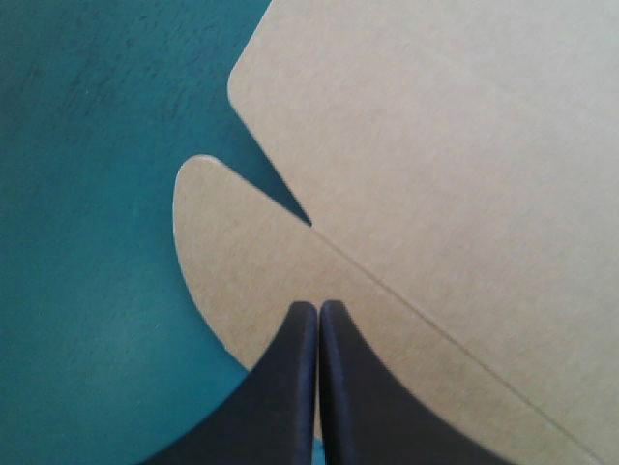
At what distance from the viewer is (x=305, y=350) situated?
9.4 centimetres

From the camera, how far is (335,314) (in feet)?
0.364

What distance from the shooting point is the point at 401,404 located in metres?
0.075

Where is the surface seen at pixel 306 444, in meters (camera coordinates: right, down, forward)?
(0.000, 0.032, 0.066)

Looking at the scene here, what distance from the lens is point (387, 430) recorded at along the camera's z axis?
6.7cm

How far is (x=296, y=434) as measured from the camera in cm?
6.7

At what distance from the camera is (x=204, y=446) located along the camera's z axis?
0.207 ft

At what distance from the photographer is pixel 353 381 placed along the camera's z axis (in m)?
0.082

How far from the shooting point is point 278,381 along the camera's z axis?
82 millimetres

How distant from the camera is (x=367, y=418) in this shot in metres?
0.071
